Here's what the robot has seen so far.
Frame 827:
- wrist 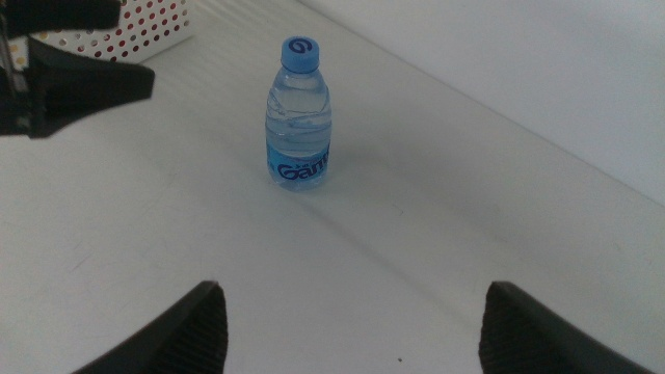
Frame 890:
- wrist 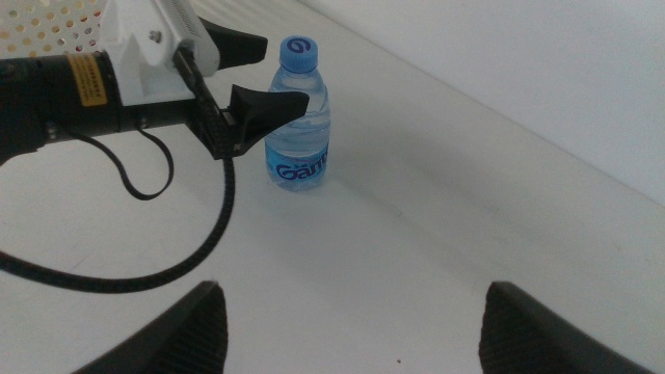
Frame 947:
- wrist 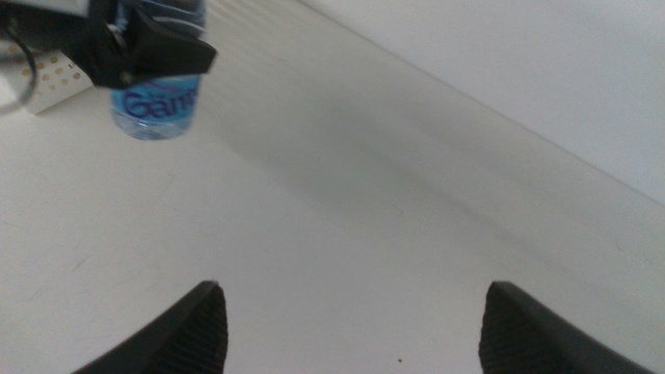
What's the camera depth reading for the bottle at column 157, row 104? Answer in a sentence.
It's roughly 342 mm from the lens.
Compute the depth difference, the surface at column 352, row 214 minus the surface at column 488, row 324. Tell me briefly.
About 386 mm further away.
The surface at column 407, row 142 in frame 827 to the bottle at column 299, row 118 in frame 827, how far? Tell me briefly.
Just about 191 mm.
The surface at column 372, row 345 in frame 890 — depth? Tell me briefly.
411 mm.
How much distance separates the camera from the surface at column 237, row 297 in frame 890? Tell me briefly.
427 mm.
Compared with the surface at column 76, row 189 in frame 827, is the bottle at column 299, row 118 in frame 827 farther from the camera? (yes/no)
No
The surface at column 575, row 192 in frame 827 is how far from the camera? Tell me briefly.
Looks like 542 mm.
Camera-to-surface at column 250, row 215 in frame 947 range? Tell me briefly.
488 mm from the camera.
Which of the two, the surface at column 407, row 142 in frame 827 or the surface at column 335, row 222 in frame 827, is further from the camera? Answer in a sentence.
The more distant is the surface at column 407, row 142 in frame 827.
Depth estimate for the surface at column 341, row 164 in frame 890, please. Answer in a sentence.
It's about 535 mm away.
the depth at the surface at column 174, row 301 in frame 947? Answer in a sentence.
The depth is 425 mm.
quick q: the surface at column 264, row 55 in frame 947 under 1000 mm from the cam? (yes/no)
Yes
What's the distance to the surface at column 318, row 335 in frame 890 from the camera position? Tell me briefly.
Estimated at 413 mm.
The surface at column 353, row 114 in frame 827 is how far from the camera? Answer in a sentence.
I'd estimate 591 mm.
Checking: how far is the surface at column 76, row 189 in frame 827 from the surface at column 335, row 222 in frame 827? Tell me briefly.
~269 mm
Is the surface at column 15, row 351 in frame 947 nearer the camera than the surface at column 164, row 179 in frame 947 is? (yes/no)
Yes
